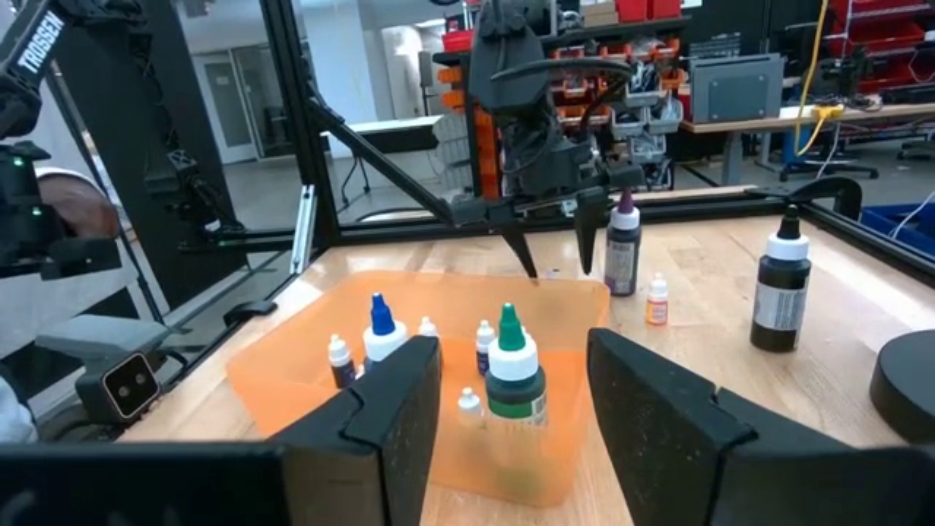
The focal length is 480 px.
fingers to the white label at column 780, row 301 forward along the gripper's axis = 24.6 centimetres
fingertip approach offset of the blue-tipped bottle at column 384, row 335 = 16.7 centimetres
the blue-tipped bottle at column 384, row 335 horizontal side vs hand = left
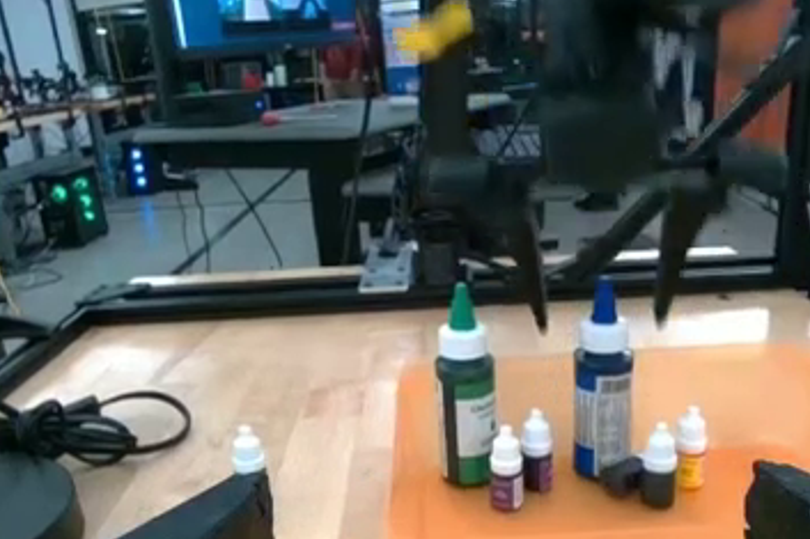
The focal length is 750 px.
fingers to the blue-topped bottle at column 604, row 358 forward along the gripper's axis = 28.4 centimetres
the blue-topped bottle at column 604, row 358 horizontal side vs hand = right
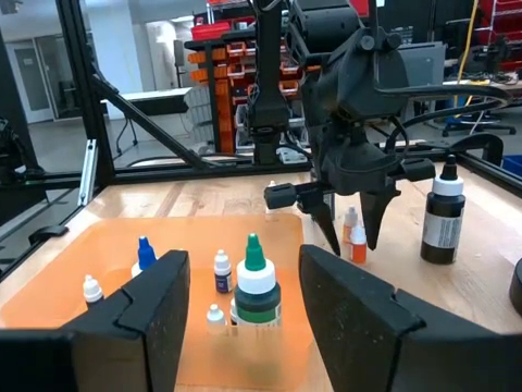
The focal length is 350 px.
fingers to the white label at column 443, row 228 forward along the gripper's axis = 24.5 centimetres
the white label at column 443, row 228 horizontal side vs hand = right
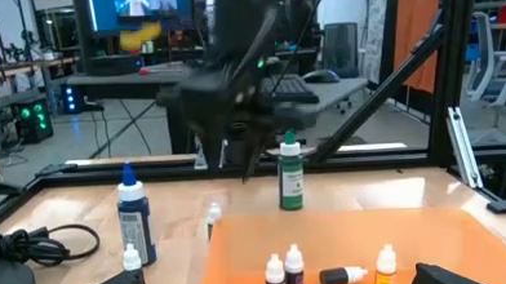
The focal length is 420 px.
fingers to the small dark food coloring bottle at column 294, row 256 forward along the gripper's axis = 26.7 centimetres
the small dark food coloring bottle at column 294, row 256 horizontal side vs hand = right
